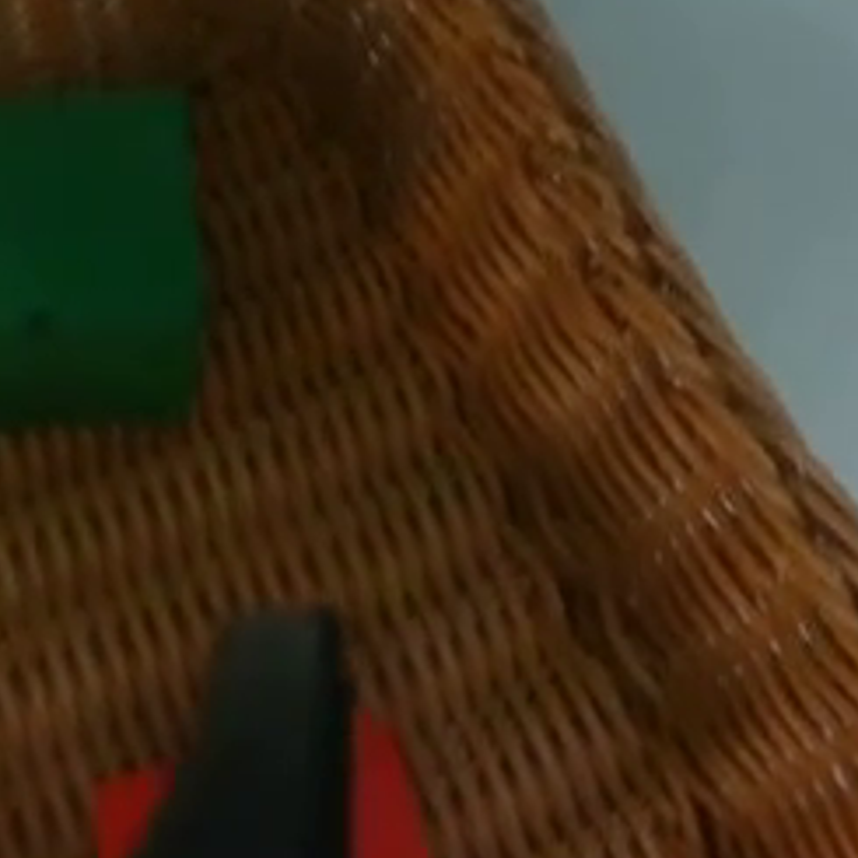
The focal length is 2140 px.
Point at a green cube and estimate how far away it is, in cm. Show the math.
Position in the image: (57, 250)
Edge pixels: (64, 92), (64, 421)
Size in the image = 421 - 92 = 329 px
Actual size ~ 6.3 cm
Distance from the camera = focal length * actual size / size in the image = 2140 * 6.3 / 329 = 41.0 cm
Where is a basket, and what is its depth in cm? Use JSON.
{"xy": [656, 436], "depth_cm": 38.5}
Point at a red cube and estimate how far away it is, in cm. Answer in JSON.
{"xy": [390, 856], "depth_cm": 33.2}
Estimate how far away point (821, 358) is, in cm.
44.9
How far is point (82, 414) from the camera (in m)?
0.412
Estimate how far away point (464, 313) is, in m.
0.426
